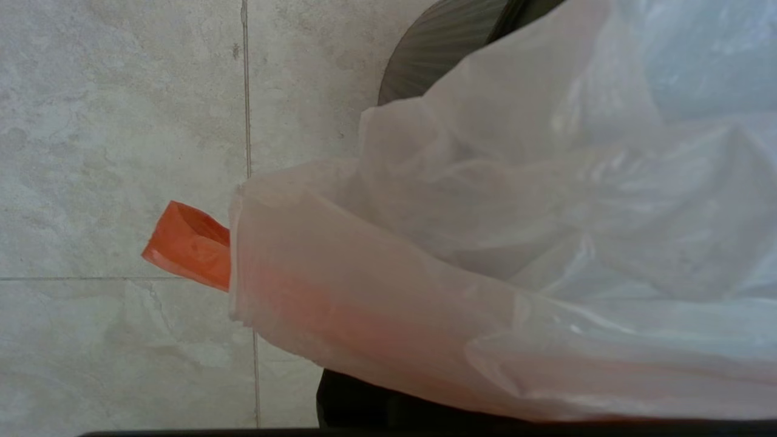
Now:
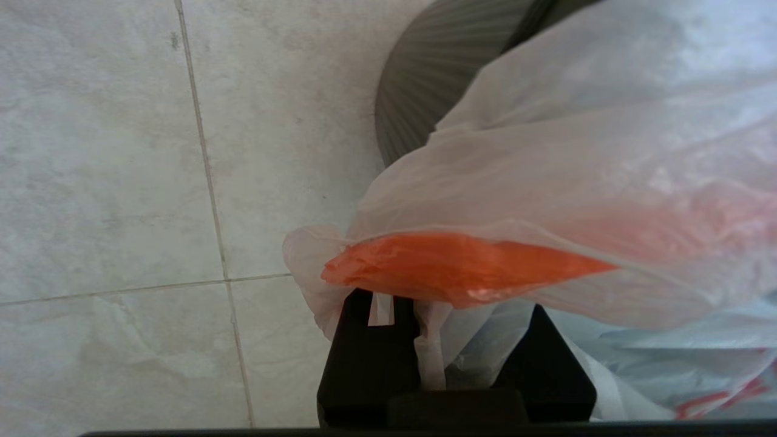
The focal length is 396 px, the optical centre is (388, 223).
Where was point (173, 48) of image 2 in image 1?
[234, 58]
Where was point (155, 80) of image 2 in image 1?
[212, 85]
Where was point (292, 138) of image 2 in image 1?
[332, 151]
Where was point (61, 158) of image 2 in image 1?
[115, 148]
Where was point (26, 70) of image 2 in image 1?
[97, 65]
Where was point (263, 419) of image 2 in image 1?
[268, 413]
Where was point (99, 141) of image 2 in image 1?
[153, 136]
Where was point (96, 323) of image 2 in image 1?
[125, 306]
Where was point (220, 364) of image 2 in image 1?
[235, 357]
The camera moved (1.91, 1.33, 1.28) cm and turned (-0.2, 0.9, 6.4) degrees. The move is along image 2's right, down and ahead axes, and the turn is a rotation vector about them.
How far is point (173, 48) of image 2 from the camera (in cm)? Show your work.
Same point in image 1: (234, 58)
Lens distortion: small
Corrected for the turn = (234, 58) rotated by (0.2, -0.9, -6.4) degrees = (209, 74)
Shift in x = 209 − 173 = 36 px
Pixels from centre = 209 − 388 = -179 px
Depth = (focal length × move right − pixels from centre × move ahead) / shift = (396 × 1.91 − (-179) × 1.28) / 36 = (756.36 − (-229.12)) / 36 = 985.48 / 36 = 27.4 cm
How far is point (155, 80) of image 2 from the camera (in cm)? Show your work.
Same point in image 1: (212, 85)
Lens distortion: small
Corrected for the turn = (212, 85) rotated by (0.2, -0.9, -6.4) degrees = (190, 103)
Shift in x = 190 − 155 = 35 px
Pixels from centre = 190 − 388 = -198 px
Depth = (focal length × move right − pixels from centre × move ahead) / shift = (396 × 1.91 − (-198) × 1.28) / 35 = (756.36 − (-253.44)) / 35 = 1009.8 / 35 = 28.9 cm
